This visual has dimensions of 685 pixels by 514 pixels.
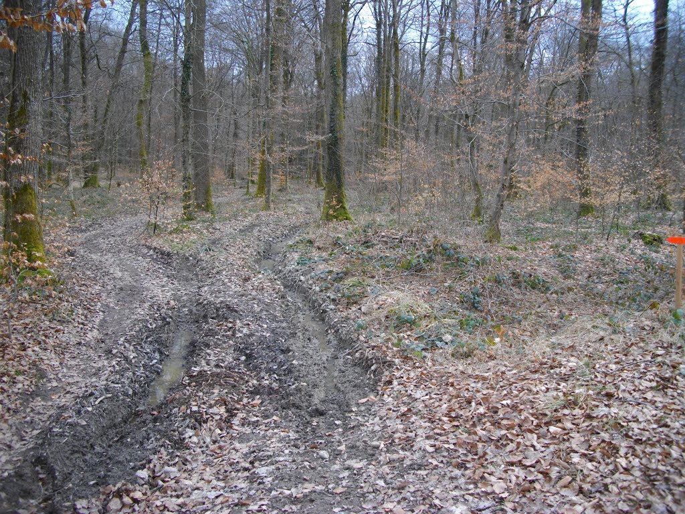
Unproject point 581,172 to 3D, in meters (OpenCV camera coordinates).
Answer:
(9.20, -3.25, 15.89)

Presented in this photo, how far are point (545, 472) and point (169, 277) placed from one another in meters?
9.55

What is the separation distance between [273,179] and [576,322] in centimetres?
2452

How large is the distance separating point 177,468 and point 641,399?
4869 mm

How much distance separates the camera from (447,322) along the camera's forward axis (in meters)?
7.28

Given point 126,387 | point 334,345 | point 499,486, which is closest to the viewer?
point 499,486

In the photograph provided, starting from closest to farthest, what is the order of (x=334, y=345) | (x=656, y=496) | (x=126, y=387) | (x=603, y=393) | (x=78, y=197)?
(x=656, y=496), (x=603, y=393), (x=126, y=387), (x=334, y=345), (x=78, y=197)

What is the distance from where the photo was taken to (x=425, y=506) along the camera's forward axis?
363 cm

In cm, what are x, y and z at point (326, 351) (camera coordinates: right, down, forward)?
(-28, 171, 748)

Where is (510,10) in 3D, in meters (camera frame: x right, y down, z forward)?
(3.86, -5.66, 9.48)

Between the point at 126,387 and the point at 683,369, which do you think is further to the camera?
the point at 126,387

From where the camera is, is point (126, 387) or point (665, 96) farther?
point (665, 96)

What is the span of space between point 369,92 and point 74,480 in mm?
35081

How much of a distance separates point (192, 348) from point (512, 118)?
8854 millimetres

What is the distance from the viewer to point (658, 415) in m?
3.77

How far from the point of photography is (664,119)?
1600cm

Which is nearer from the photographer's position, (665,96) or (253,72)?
(665,96)

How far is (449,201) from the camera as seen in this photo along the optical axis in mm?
13812

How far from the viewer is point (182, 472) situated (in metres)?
4.51

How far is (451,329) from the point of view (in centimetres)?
702

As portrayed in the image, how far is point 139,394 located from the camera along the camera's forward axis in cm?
588

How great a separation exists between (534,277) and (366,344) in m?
4.26

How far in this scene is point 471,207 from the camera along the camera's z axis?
14781 mm
